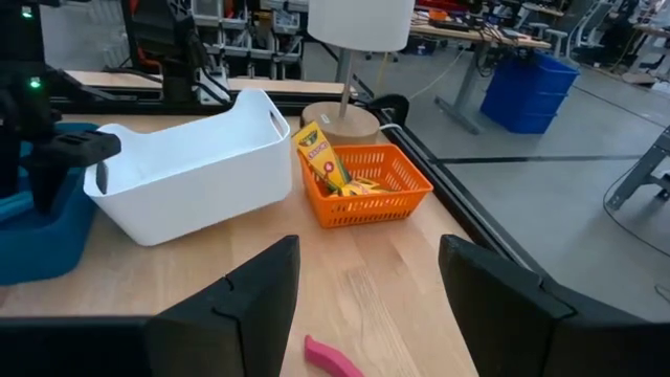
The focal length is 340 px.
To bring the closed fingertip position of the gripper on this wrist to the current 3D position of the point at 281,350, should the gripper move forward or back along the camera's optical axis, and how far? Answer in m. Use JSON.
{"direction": "back", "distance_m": 0.023}

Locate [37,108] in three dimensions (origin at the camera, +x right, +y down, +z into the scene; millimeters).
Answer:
(-280, -75, 313)

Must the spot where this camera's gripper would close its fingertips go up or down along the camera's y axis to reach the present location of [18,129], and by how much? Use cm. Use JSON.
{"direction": "up", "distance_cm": 7.4}

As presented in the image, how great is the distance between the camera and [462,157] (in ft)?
8.230

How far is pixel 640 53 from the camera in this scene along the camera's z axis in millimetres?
4612

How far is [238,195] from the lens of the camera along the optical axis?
0.352m

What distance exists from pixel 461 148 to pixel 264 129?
8.046 ft

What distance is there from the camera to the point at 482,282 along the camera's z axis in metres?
0.081

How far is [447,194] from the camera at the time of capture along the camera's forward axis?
49.3 cm

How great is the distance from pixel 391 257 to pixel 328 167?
0.469 feet

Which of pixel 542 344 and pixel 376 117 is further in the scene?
pixel 376 117

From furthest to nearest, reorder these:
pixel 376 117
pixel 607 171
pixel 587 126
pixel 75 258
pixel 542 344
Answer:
pixel 587 126 → pixel 607 171 → pixel 376 117 → pixel 75 258 → pixel 542 344

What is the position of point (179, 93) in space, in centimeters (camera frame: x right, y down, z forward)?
(-26.8, -16.3, 57.4)

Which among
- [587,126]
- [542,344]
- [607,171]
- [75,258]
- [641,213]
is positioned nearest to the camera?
[542,344]

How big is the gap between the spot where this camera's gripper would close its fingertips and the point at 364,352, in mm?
230

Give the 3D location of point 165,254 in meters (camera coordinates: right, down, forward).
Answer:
(-0.177, 0.068, 0.348)

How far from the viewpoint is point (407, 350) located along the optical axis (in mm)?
308

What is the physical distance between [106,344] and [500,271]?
7.5 cm

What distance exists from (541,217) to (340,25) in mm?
2067

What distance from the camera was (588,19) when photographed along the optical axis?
436.4cm

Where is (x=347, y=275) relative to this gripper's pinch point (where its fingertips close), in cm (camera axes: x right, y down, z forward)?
(0.0, 7.5, 25.7)

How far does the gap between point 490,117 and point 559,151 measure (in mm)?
658

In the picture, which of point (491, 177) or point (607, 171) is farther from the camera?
point (607, 171)

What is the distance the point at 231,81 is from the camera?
726 millimetres

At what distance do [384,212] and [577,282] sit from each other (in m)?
1.726

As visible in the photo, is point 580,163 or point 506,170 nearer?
point 506,170

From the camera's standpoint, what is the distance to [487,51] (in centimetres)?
276.5
